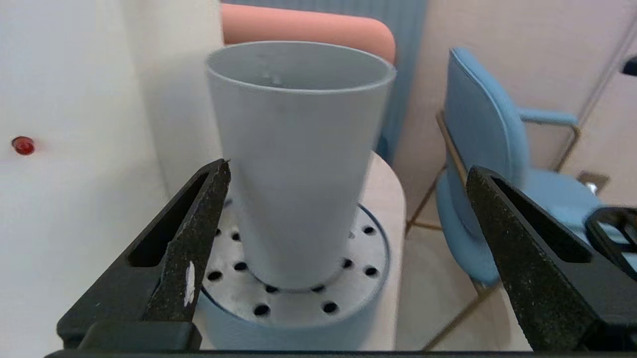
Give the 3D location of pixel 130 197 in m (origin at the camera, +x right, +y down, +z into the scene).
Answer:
(-0.099, 0.007, 0.169)

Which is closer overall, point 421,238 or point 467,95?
point 467,95

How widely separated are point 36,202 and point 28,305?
0.07m

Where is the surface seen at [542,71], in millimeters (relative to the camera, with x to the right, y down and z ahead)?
(705, -355, 1016)

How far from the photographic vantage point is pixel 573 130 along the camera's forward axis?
101.1 cm

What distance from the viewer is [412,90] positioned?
114.4 centimetres

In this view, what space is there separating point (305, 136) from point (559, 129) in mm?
1207

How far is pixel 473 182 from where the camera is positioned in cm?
12.7

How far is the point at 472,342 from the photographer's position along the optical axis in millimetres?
1080

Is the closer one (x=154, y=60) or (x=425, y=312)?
(x=154, y=60)

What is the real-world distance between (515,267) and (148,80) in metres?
0.17

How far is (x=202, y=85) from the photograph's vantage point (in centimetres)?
19.8

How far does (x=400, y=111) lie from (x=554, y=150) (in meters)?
0.53

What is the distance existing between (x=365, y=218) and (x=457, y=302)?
3.875 feet

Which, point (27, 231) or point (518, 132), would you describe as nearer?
point (27, 231)

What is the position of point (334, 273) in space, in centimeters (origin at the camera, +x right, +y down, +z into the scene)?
(1.0, 5.8, 20.8)

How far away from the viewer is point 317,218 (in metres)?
0.17

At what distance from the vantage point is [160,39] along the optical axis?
0.16 metres

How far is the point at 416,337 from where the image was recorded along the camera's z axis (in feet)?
3.67

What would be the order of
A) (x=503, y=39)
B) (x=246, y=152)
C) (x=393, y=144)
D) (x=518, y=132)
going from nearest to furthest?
(x=246, y=152) < (x=518, y=132) < (x=503, y=39) < (x=393, y=144)

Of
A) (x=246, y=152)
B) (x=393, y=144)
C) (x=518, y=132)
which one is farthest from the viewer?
(x=393, y=144)

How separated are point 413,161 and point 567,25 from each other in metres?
0.62

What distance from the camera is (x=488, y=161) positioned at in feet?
2.07
